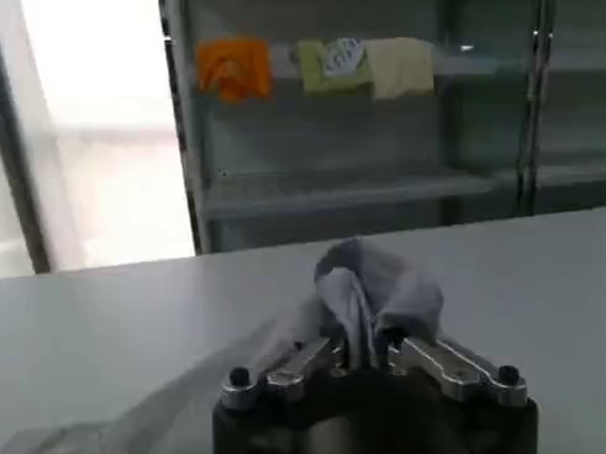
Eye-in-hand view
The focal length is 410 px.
extra depth of the spot at (337, 153) over the spot at (526, 200) (metres): 0.35
true distance the spot at (337, 153) to the spot at (373, 225) (metres): 0.32
closest to lens, the spot at (373, 225) or the spot at (411, 88): spot at (411, 88)
depth to the spot at (422, 191) (metres): 1.22
the spot at (449, 133) z-depth (metres): 1.53
depth to the spot at (567, 186) (metres): 1.68
